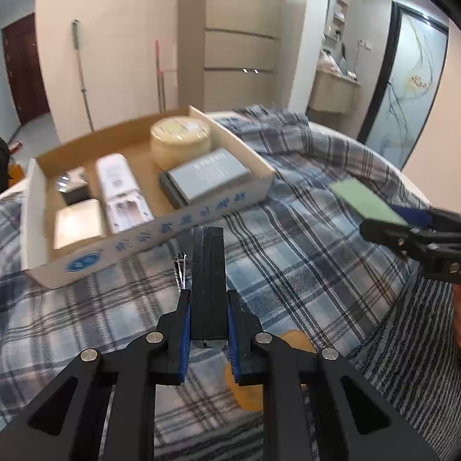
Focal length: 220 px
<question>Getting the white square to the orange disc means moving it which way on screen, right or left? Return JSON.</question>
<answer>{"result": "right"}</answer>
<question>Does sliding the white square across to the long black block seen at [207, 284] bring it closer to the camera or take it farther from the camera? Return JSON.</question>
<answer>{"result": "closer"}</answer>
<question>Which direction, right or left, would a robot push the cardboard box seen at [152, 241] to get it to the white square? Return JSON.</question>
<answer>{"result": "left"}</answer>
<question>Which way, up or down in the image, would the orange disc have to slide to end up at the white square? Return JSON.</question>
<answer>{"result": "up"}</answer>
<question>Against the round cream tin seen at [181, 140] as a reference, what is the depth of the long black block seen at [207, 284] relative to the camera? Answer farther or closer. Return JSON.</question>
<answer>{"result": "closer"}</answer>
<question>So if the orange disc seen at [247, 390] were to go to where the round cream tin seen at [181, 140] is, what's that move in the camera's left/right, up/down and forward/back? [centimetres] Roughly is fine. Count right and up and forward as positive. Return JSON.</question>
<answer>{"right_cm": -5, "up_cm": 20, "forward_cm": 11}</answer>
<question>With respect to the picture, does the grey box seen at [209, 176] head down or up to reach the orange disc? Return JSON.</question>
<answer>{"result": "down"}</answer>
<question>The orange disc is where the white remote has to end up. Which way does it move, left or right? Return JSON.</question>
<answer>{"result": "right"}</answer>
